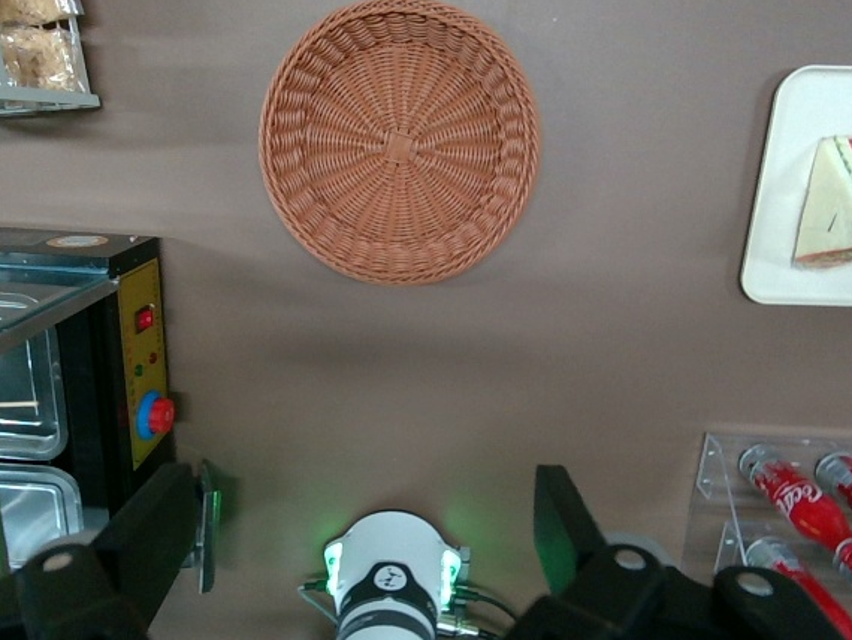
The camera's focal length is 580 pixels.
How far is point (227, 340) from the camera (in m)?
0.729
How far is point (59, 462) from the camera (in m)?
0.667
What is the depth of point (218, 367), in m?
0.740
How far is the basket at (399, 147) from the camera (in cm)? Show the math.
Physical span ≈ 29.0 cm
Edges: (260, 139), (538, 139)
Apparent span = 538 − 260 = 278 px
Depth = focal length × physical span / apparent span = 580 × 29.0 / 278 = 60.5 cm
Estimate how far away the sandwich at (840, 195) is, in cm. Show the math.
Physical span ≈ 14.0 cm
Edges: (840, 136), (840, 263)
Apparent span = 263 − 136 = 127 px
Depth = focal length × physical span / apparent span = 580 × 14.0 / 127 = 63.9 cm
